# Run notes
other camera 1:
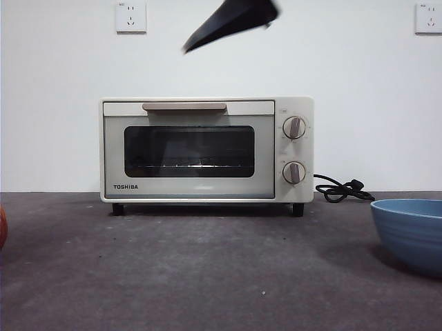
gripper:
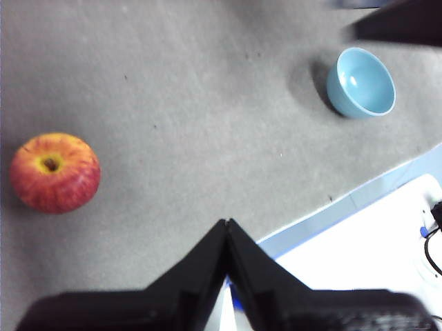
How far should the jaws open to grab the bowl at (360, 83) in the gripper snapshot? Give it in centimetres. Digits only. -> 11.8
